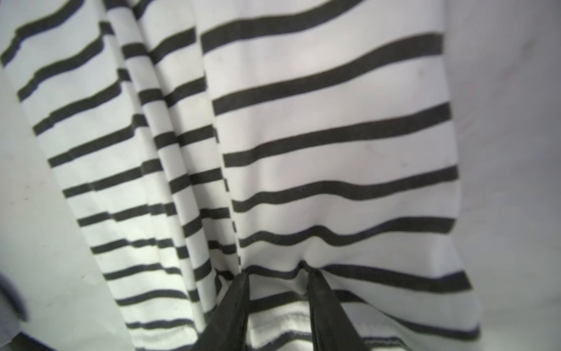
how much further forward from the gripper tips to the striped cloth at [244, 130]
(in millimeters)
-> 12 millimeters
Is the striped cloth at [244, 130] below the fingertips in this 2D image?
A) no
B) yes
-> A) no
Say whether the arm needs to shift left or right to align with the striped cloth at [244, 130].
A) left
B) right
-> A) left
